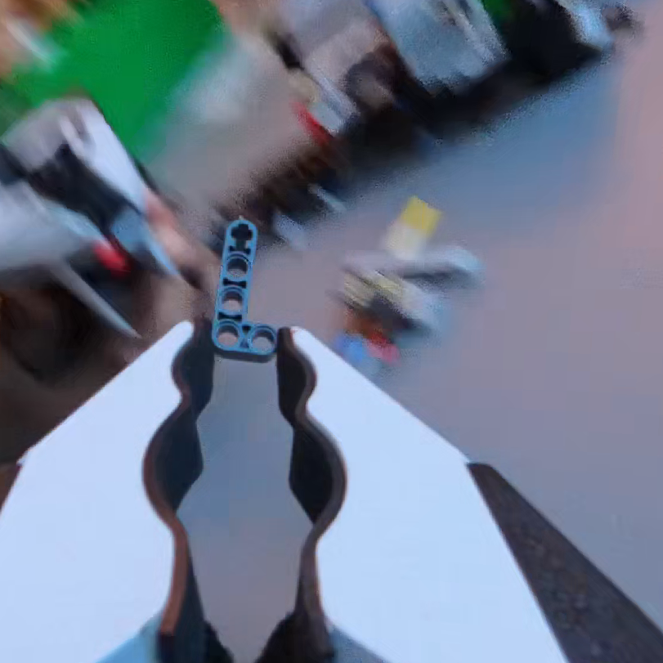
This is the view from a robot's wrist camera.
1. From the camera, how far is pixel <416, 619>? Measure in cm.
About 7.1 cm from the camera.
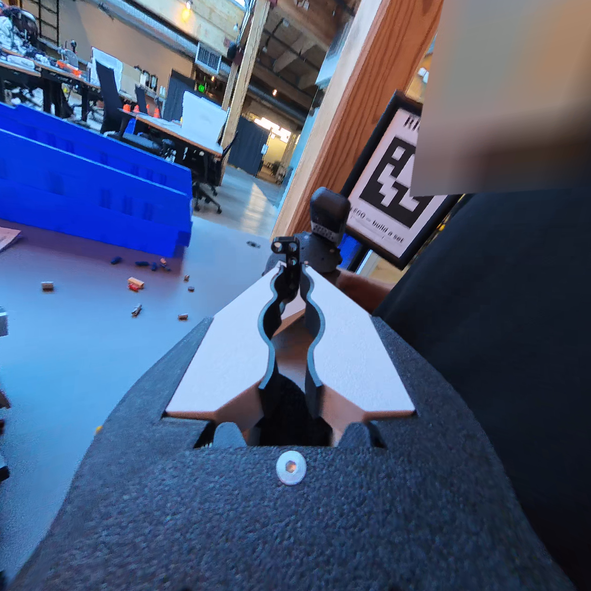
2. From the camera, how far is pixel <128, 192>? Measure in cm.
About 30.9 cm from the camera.
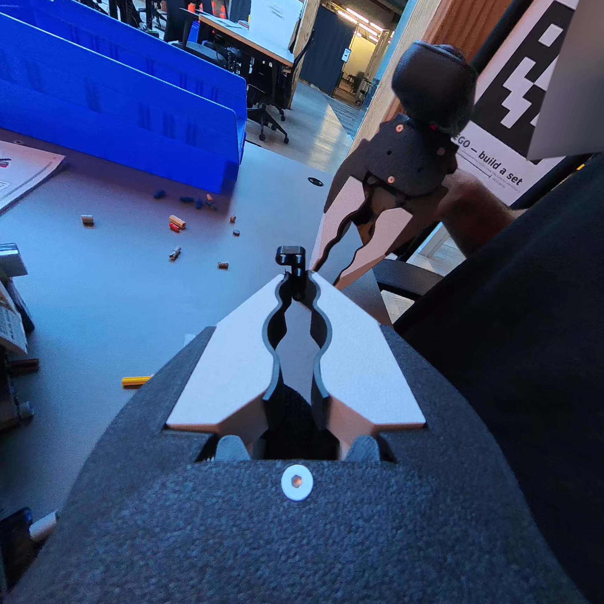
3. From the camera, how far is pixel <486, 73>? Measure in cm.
About 43.7 cm from the camera.
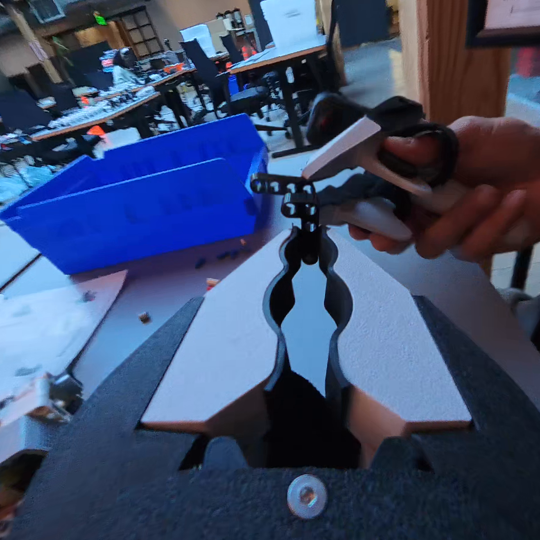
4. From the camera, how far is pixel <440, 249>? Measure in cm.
About 21.1 cm from the camera.
